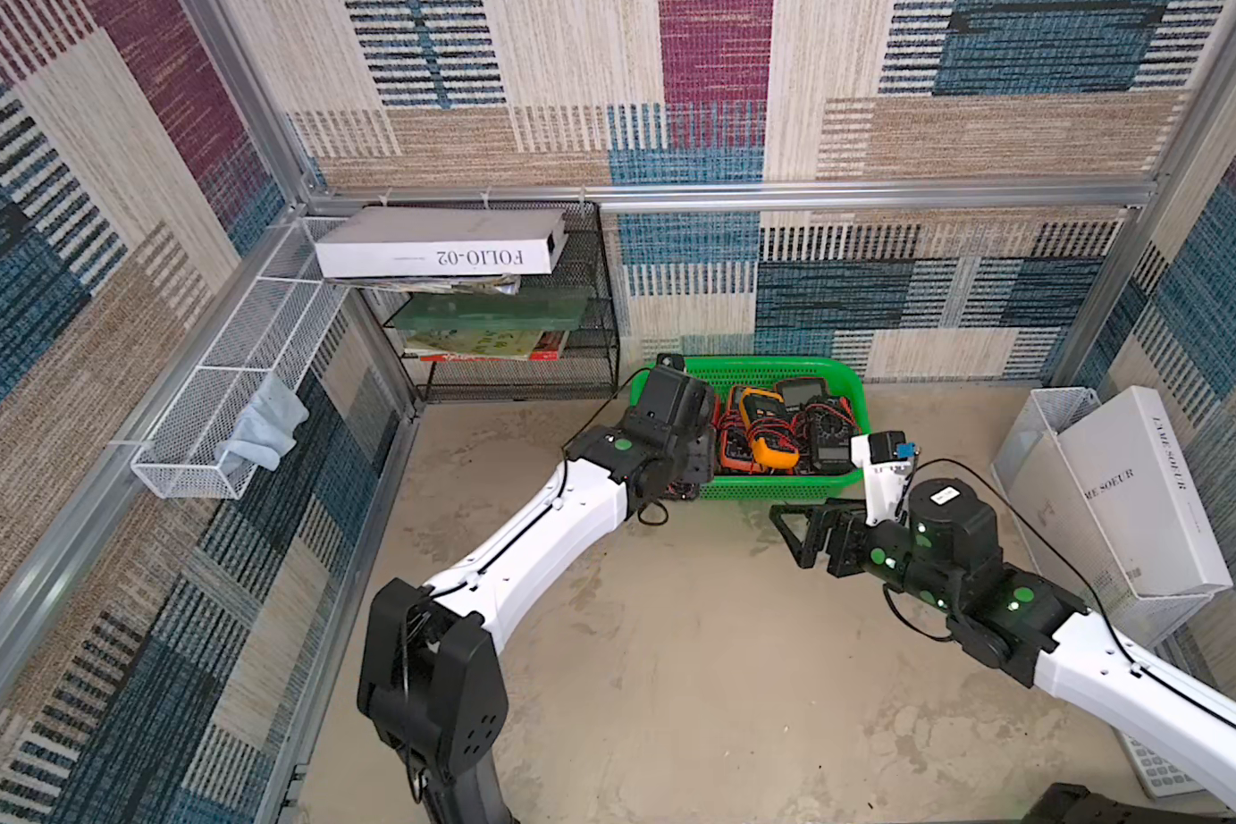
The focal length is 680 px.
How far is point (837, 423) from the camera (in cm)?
101.5
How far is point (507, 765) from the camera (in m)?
0.84
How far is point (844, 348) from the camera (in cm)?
121.1
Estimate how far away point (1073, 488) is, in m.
0.88
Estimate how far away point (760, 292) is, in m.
1.12
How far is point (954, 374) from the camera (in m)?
1.26
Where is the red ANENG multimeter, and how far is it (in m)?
(794, 392), 1.092 m
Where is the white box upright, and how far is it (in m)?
(1130, 469), 0.851 m
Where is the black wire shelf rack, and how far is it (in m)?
(594, 358), 1.030 m
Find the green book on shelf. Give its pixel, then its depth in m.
(478, 323), 0.948 m
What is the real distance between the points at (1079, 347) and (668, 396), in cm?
89.2
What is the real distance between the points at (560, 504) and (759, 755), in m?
0.47
